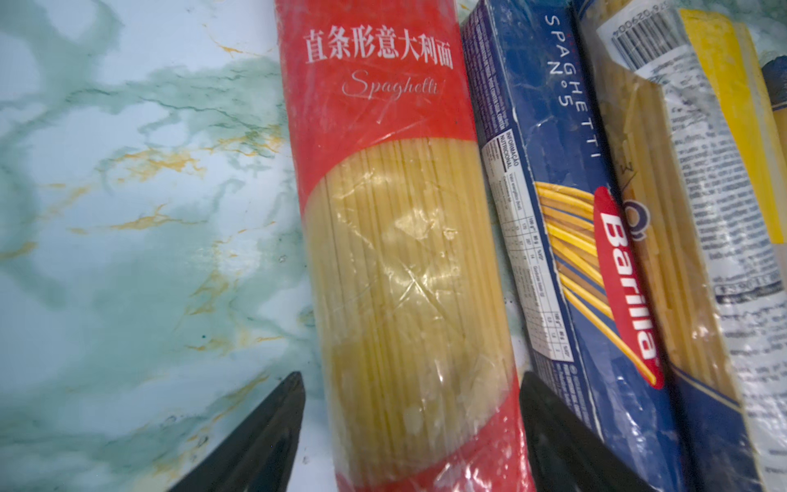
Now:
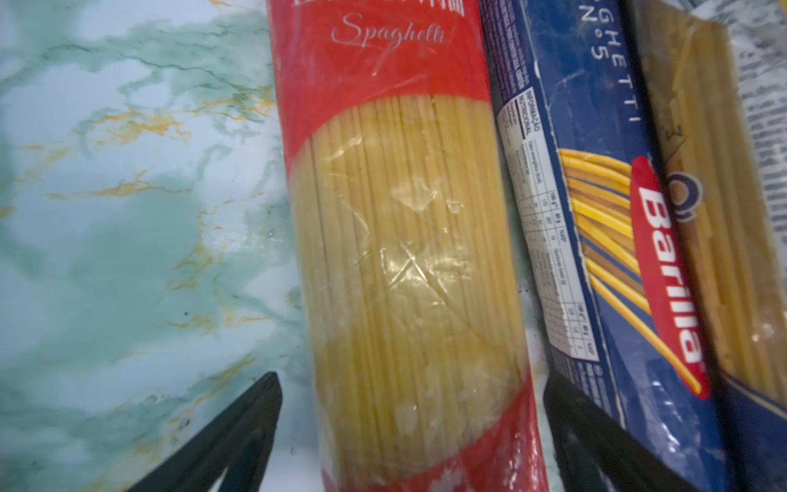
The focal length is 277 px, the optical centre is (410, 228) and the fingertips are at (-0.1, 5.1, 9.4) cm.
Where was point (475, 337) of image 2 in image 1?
[469, 346]
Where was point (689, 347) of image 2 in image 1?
[645, 346]
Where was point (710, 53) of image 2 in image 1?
[651, 106]
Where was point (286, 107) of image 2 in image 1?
[301, 150]
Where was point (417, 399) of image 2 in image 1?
[422, 402]
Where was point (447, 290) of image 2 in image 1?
[445, 306]
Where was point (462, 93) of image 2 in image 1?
[453, 135]
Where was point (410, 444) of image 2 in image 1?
[417, 443]
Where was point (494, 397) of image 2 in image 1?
[487, 397]
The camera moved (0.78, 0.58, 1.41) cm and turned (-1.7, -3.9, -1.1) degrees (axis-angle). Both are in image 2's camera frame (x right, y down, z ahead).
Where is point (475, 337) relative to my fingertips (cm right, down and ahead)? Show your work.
Same point in image 1: (469, 346)
Lens distortion: small
Corrected for the turn = (469, 346) rotated by (1.7, 3.9, 1.1) degrees = (486, 340)
Shift in x = 486 - 475 = 11 px
Pixels from centre = 486 - 410 = 76 px
Depth = (focal length × move right - pixels from centre × move ahead) / shift = (277 × 0.78 - 76 × 1.41) / 11 = (216.06 - 107.16) / 11 = 108.9 / 11 = 9.9 cm
Right of the camera ≈ 2.3 cm
Down from the camera ≈ 3.7 cm
From the fingertips = (right, down, depth) - fingertips = (2.3, 3.7, 9.9) - (-0.1, 5.1, 9.4) = (2.4, -1.4, 0.5) cm
Is that point where the fingertips would close? maybe
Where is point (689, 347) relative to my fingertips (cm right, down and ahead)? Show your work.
Same point in image 1: (645, 346)
Lens distortion: small
Corrected for the turn = (645, 346) rotated by (1.7, 3.9, 1.1) degrees = (674, 348)
Shift in x = 674 - 689 = -15 px
Pixels from centre = 674 - 410 = 264 px
Depth = (focal length × move right - pixels from centre × move ahead) / shift = (277 × 0.78 - 264 × 1.41) / (-15) = (216.06 - 372.24) / (-15) = -156.18 / (-15) = 10.4 cm
Right of the camera ≈ 10.5 cm
Down from the camera ≈ 4.3 cm
From the fingertips = (right, down, depth) - fingertips = (10.5, 4.3, 10.4) - (-0.1, 5.1, 9.4) = (10.6, -0.8, 1.0) cm
Is that point where the fingertips would close? no
